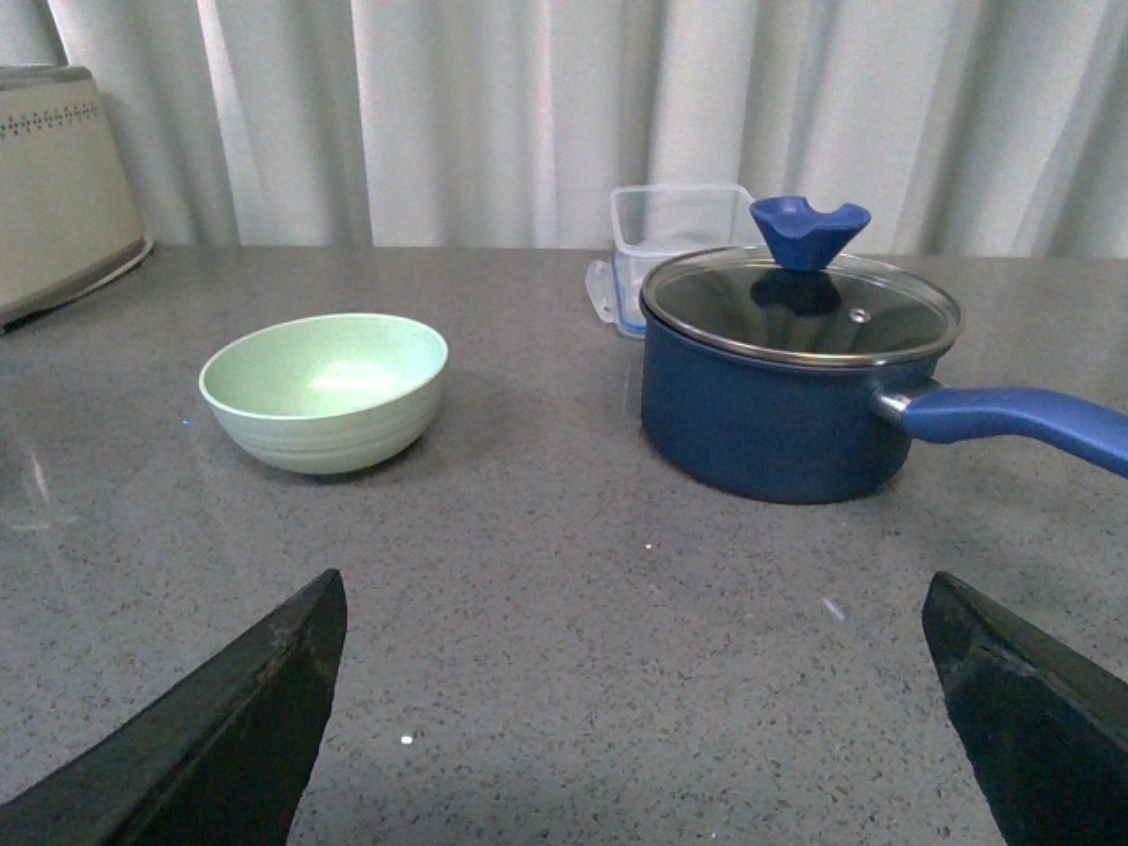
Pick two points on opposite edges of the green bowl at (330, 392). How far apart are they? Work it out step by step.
True span ~ 12.3 cm
Opposite edges: (203, 393), (441, 393)
Span in pixels = 441 - 203 = 238 px
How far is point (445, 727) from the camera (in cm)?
25.6
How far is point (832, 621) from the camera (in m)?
0.302
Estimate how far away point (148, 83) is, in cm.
69.8
